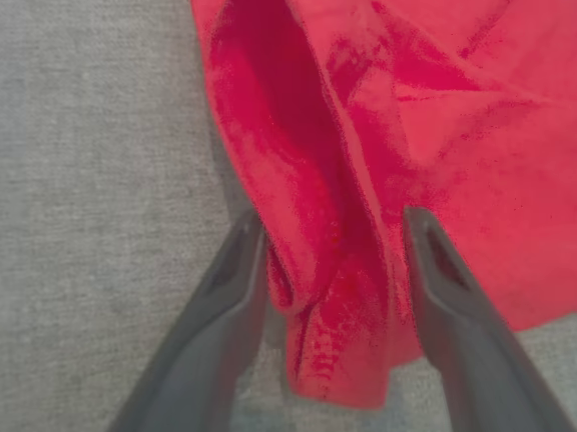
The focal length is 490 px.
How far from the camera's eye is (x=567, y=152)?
5.74 inches

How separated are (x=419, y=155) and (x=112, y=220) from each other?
82mm

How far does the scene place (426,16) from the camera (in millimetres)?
160

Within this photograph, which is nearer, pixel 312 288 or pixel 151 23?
pixel 312 288

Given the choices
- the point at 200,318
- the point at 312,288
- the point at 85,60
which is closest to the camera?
the point at 200,318

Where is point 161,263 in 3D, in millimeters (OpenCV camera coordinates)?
(-31, 12, 128)

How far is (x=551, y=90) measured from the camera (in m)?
0.161

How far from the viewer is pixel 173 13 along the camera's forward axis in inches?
5.83

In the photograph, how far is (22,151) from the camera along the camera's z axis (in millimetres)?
130

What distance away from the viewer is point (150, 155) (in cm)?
13.4

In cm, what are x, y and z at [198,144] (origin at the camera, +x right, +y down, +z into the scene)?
(-2.4, -2.0, 13.7)

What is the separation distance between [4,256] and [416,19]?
0.138 metres

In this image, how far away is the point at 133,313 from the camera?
124 millimetres

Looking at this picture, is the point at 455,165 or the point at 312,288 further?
the point at 455,165

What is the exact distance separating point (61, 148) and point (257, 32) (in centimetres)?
5.9

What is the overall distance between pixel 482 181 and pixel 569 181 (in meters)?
0.031

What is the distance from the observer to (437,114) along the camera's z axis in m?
0.140

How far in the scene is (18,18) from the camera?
141 millimetres

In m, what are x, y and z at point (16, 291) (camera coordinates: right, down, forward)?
(-0.063, 0.017, 0.121)

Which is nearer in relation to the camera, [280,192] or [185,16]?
[280,192]

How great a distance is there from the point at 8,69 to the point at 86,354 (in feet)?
0.256

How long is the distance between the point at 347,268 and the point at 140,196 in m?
0.056

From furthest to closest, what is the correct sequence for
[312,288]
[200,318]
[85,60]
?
1. [85,60]
2. [312,288]
3. [200,318]
